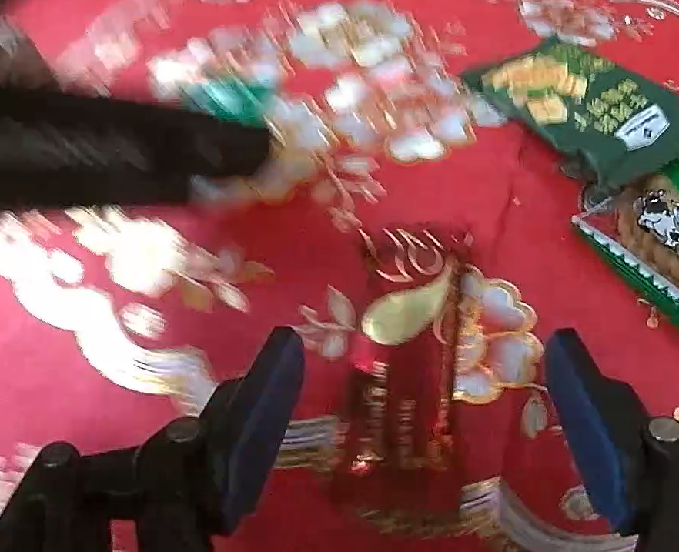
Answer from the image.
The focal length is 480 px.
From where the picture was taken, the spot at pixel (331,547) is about 117 mm away.
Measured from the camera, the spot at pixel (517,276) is 139 mm away.
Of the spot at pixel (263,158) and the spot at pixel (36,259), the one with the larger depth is the spot at pixel (36,259).
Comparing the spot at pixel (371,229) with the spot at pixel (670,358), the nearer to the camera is the spot at pixel (670,358).
